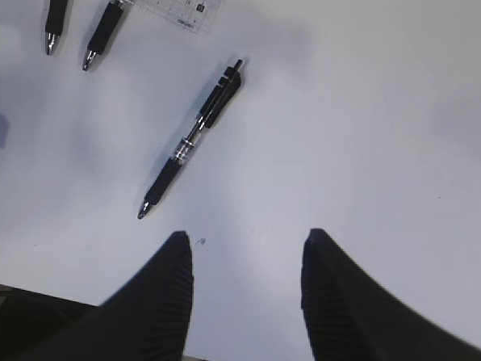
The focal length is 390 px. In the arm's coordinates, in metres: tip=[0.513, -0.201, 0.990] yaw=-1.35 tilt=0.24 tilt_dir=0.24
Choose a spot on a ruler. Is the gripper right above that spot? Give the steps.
Ruler: at (186, 4)
Going straight down, the gripper lands at: (240, 144)
Gap right in the image ≈ -0.040 m
Gap up in the image ≈ 0.105 m
Image right, in the arm's axes = (cos(yaw), sin(yaw)) = (cos(-1.35), sin(-1.35)) = (0.219, -0.976)
Image up, in the arm's axes = (-sin(yaw), cos(yaw)) = (0.976, 0.219)
Move = gap right × image right + gap up × image up = -0.040 × (0.219, -0.976) + 0.105 × (0.976, 0.219) = (0.094, 0.062) m
New position = tip + move = (0.513, -0.201) + (0.094, 0.062) = (0.607, -0.139) m
Length of the move = √(0.094² + 0.062²) = 0.113 m
Lined up (within 0.02 m)? 0.113 ≥ 0.02, so no
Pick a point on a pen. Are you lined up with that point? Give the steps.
Pen: at (229, 82)
Going straight down, the gripper lands at: (240, 144)
Gap right in the image ≈ -0.008 m
Gap up in the image ≈ 0.048 m
Image right, in the arm's axes = (cos(yaw), sin(yaw)) = (cos(-1.35), sin(-1.35)) = (0.219, -0.976)
Image up, in the arm's axes = (-sin(yaw), cos(yaw)) = (0.976, 0.219)
Move = gap right × image right + gap up × image up = -0.008 × (0.219, -0.976) + 0.048 × (0.976, 0.219) = (0.045, 0.018) m
New position = tip + move = (0.513, -0.201) + (0.045, 0.018) = (0.558, -0.183) m
Length of the move = √(0.045² + 0.018²) = 0.048 m
Lined up (within 0.02 m)? 0.048 ≥ 0.02, so no
